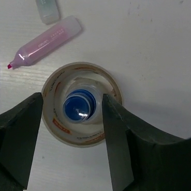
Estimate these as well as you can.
What is the true length of the pink marker at [46, 43], not its size in pixels? Approx. 10.6 centimeters.
Before I do anything, I need to know how wide the pink marker at [46, 43] is. Approx. 2.5 centimeters.
Between the tape roll at [76, 140] and the pink marker at [46, 43], what's the distance? Approx. 11.8 centimeters.
what depth is the pink marker at [46, 43] at Approx. 24.7 centimeters.
